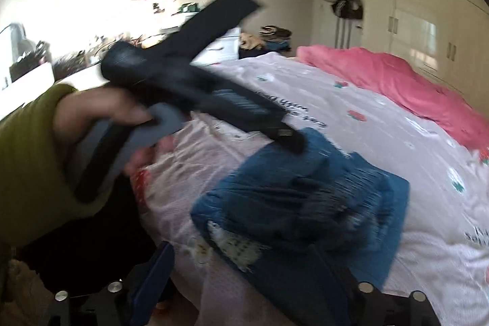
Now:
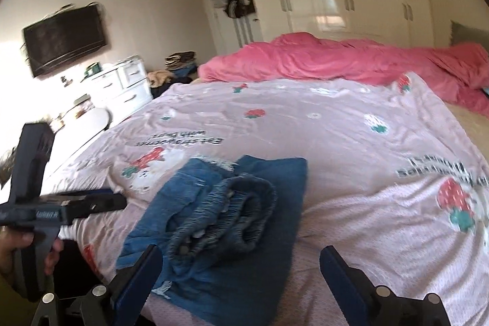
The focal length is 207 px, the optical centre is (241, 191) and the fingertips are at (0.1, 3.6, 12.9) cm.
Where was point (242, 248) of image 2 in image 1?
[372, 245]
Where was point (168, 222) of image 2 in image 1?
[291, 185]
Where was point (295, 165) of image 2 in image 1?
[404, 186]
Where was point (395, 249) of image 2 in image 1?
[452, 300]
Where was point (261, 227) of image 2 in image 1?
[385, 232]
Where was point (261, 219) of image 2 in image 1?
[383, 224]
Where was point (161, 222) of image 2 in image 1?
[280, 179]
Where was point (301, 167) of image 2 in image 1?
[407, 190]
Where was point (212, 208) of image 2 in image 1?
[359, 190]
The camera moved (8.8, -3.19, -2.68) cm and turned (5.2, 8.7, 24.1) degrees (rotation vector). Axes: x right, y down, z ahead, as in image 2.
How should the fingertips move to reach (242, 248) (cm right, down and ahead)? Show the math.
Match in image 1: (372, 245)
Lens distortion: too large to triangulate
Estimated depth ≈ 19.2 cm
Right of the camera = (x - centre x) × depth / focal length = (242 - 241) × 19.2 / 207 = 0.1 cm
Down from the camera = (y - centre y) × depth / focal length = (248 - 191) × 19.2 / 207 = 5.3 cm
From the fingertips = (right, down, depth) - fingertips = (0.1, 5.3, 19.2) - (0.1, 3.6, 12.9) = (0.0, 1.7, 6.3) cm
If I closed now, would that point be between the fingertips? no
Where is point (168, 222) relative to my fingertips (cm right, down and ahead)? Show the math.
Match in image 1: (291, 185)
Lens distortion: small
Without the rotation = (291, 185) rotated by (-5.2, -8.7, -24.1) degrees = (257, 190)
Parallax in x = 257 - 168 = 89 px
Pixels from centre = 257 - 241 = 16 px
Depth = (focal length × move right - pixels from centre × move ahead) / parallax = (207 × 8.8 - 16 × (-2.68)) / 89 = (1821.6 - (-42.88)) / 89 = 1864.48 / 89 = 20.9 cm
Right of the camera ≈ -7.7 cm
Down from the camera ≈ 3.3 cm
From the fingertips = (right, down, depth) - fingertips = (-7.7, 3.3, 20.9) - (0.1, 3.6, 12.9) = (-7.8, -0.3, 8.0) cm
If I closed now, would that point be between the fingertips? no
